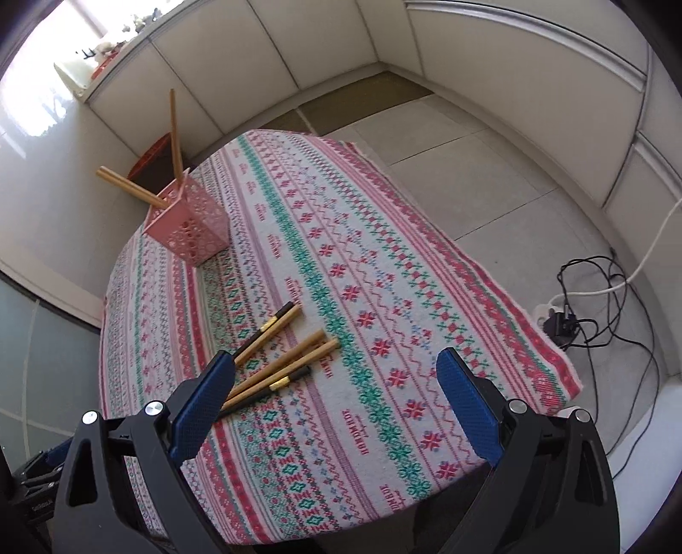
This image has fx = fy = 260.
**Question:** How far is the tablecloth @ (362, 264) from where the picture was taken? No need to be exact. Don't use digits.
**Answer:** two hundred forty-four millimetres

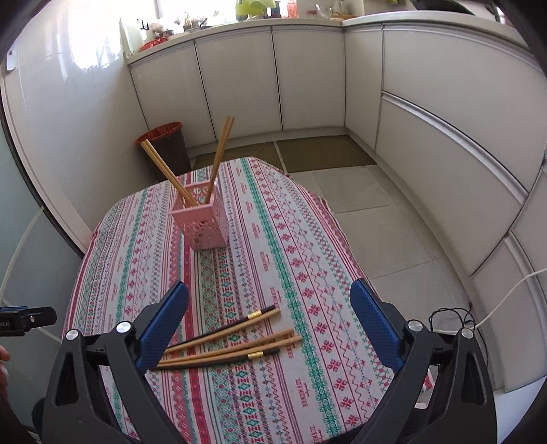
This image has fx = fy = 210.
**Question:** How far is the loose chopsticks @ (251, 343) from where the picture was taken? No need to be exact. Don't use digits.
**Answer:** two hundred forty-eight millimetres

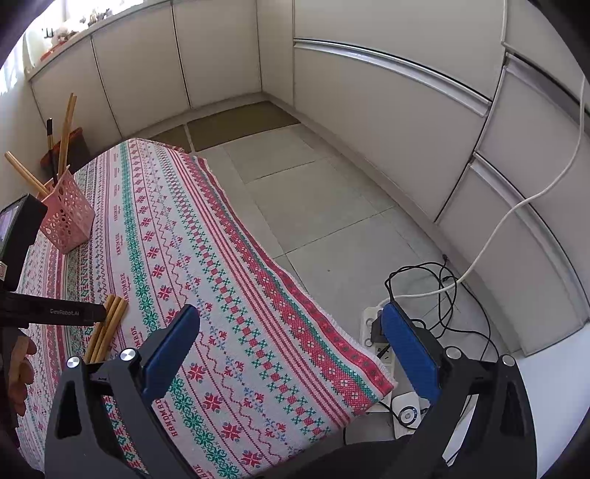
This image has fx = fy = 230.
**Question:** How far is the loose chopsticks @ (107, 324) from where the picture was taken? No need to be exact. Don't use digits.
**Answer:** one hundred sixty-eight millimetres

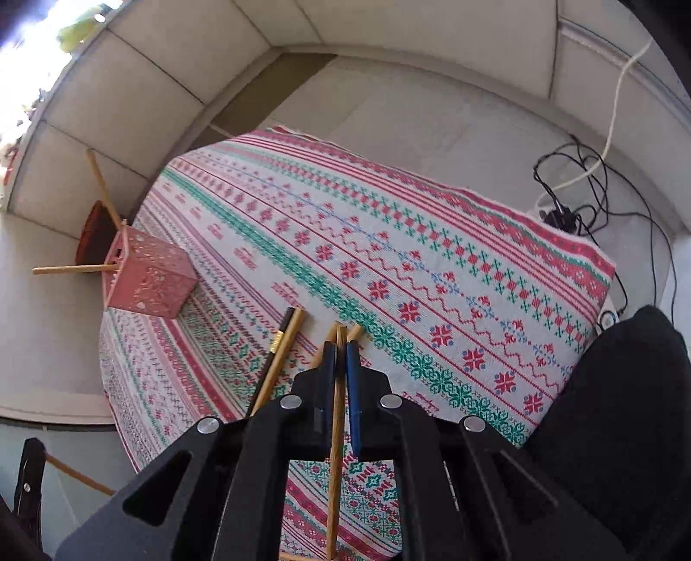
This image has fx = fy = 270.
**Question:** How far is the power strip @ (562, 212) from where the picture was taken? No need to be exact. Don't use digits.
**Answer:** two hundred seventy millimetres

